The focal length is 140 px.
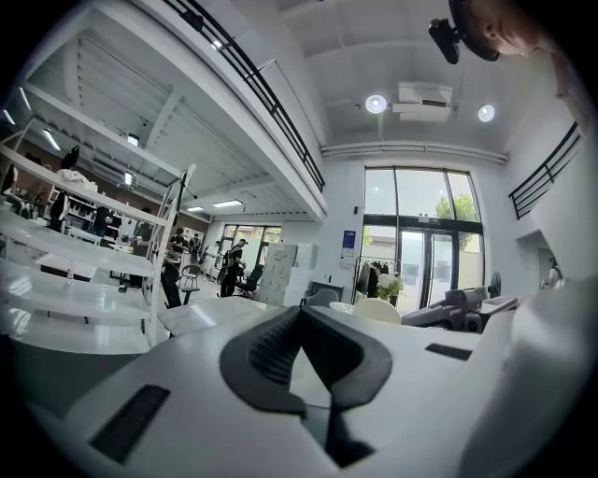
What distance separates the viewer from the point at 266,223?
4.829 metres

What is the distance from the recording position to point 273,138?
1.690 m

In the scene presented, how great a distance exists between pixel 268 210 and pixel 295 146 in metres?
2.276

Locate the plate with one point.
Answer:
[376,310]

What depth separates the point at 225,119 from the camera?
3.767ft

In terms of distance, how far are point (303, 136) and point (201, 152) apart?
2362 mm

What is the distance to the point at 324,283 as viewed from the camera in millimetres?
3366

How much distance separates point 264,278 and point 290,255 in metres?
0.965

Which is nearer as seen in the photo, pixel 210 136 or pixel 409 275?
pixel 210 136

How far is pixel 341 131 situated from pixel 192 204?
563.4 cm

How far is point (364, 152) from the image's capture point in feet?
11.925

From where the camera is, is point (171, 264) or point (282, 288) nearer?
point (171, 264)

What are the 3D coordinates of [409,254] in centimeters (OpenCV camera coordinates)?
(279.9, 38.3, 304.2)

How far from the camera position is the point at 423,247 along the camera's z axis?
2.905m

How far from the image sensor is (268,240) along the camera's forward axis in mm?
4817

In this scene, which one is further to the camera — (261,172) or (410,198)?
(410,198)

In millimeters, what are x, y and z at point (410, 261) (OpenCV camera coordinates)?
(2798, 568, 2994)

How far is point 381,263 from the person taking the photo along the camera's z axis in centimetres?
302.9
